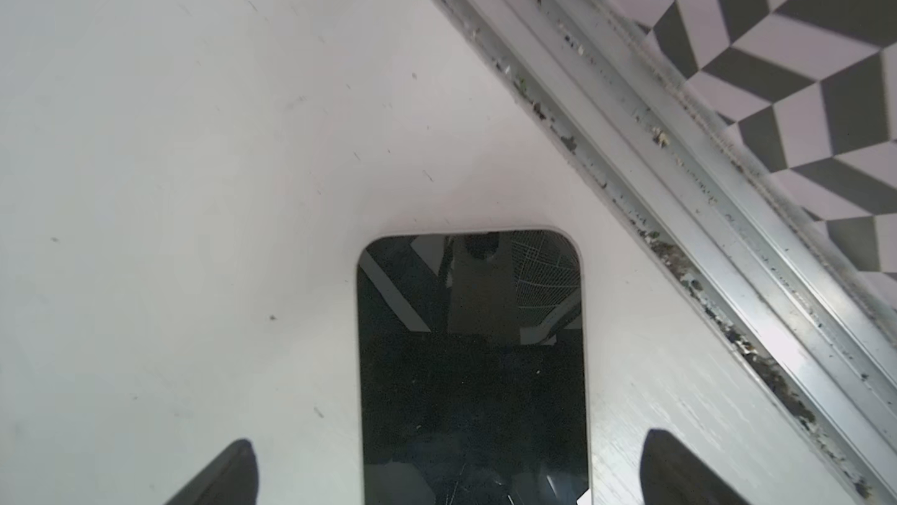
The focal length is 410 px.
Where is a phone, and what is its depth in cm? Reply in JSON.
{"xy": [470, 385], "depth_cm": 13.2}
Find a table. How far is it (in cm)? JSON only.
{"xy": [55, 95], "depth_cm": 15.2}
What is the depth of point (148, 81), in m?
0.150
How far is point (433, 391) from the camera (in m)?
0.132
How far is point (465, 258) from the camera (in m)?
0.136
